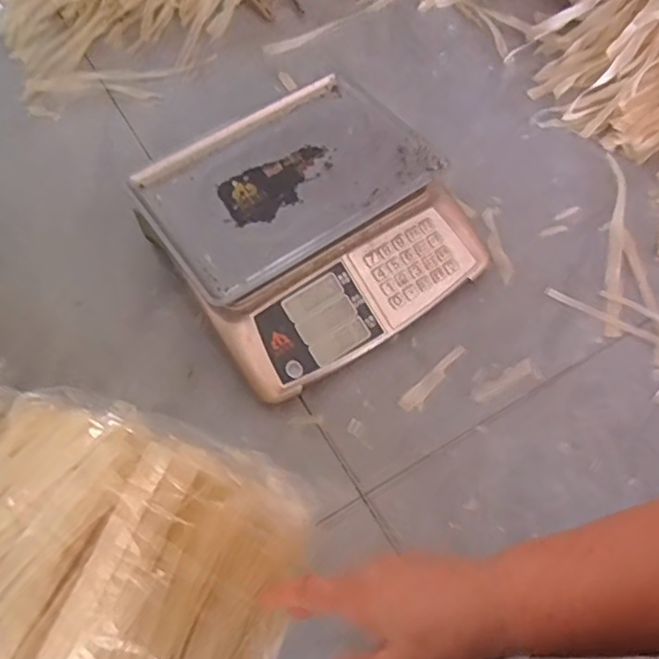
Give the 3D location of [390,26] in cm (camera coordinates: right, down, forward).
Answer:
(10.8, -53.2, 106.0)

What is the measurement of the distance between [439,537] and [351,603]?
0.918 feet

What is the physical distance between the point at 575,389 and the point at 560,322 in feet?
0.29

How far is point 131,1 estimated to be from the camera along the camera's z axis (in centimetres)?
109.3

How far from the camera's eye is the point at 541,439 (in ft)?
2.20

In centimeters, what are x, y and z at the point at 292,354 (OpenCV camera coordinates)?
(-4.3, 2.9, 68.5)

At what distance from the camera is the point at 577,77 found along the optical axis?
0.94m

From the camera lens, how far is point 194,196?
742mm

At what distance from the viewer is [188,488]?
0.40 metres

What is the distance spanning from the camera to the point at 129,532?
1.255 ft

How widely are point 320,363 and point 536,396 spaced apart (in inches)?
9.97

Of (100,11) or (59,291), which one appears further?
(100,11)

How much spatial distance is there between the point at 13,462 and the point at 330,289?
0.39 meters

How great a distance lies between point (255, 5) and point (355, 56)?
243 millimetres

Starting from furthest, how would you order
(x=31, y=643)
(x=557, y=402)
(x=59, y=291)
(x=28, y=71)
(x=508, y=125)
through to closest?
(x=28, y=71) → (x=508, y=125) → (x=59, y=291) → (x=557, y=402) → (x=31, y=643)

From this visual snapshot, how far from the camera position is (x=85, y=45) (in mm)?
1083

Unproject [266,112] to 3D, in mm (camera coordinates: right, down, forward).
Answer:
(-84, -290, 804)

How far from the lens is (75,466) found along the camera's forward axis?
1.308 ft

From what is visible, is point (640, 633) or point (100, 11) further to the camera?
point (100, 11)

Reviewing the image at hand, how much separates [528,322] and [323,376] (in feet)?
0.87

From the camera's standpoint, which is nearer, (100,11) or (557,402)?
(557,402)

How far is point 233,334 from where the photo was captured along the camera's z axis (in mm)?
680

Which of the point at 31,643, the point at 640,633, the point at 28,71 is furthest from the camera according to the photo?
the point at 28,71
